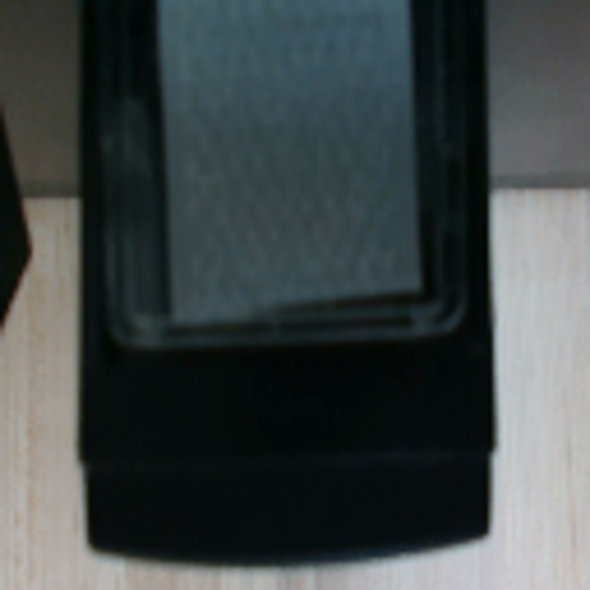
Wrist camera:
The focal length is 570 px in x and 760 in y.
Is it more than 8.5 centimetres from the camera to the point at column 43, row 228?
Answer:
yep
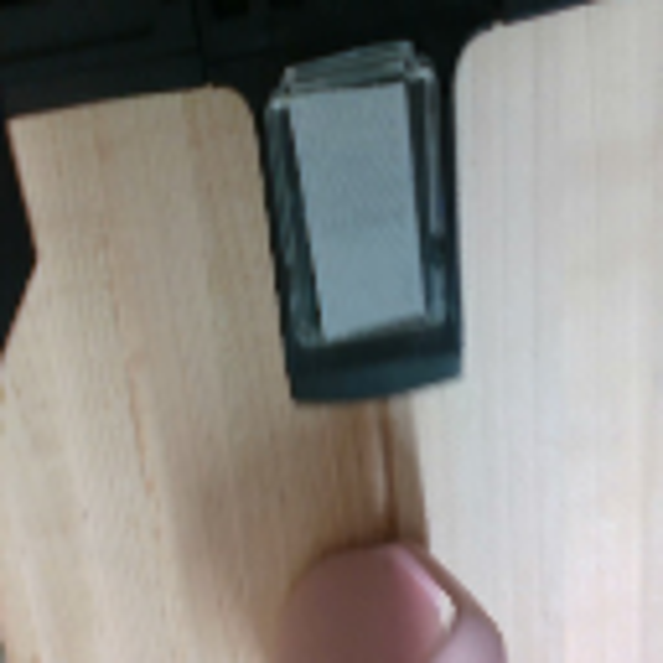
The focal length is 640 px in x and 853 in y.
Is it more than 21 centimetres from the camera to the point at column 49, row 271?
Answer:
yep
